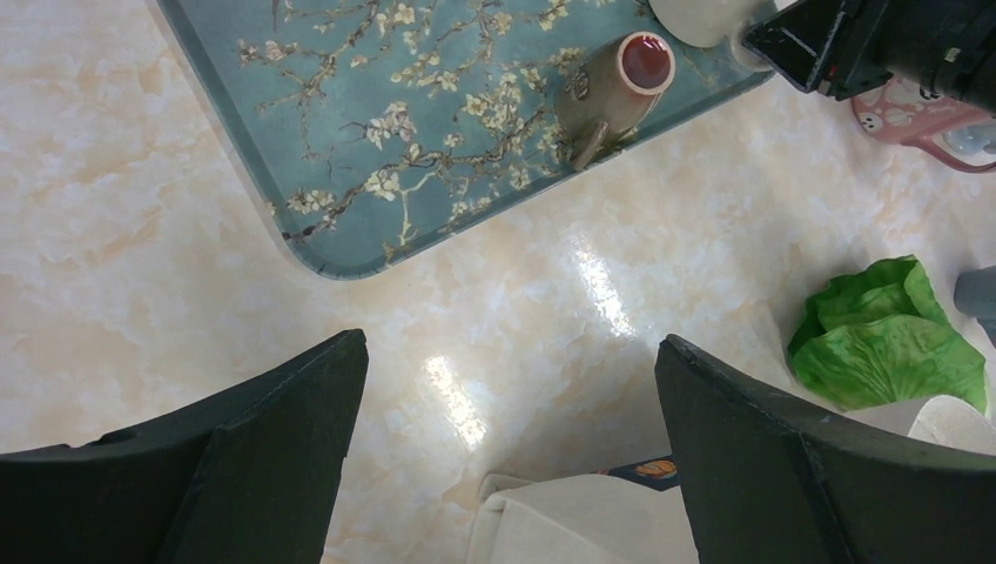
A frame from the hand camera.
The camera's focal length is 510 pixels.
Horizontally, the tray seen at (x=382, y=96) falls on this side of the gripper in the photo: left
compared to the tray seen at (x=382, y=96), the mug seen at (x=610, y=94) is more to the right in this shot.
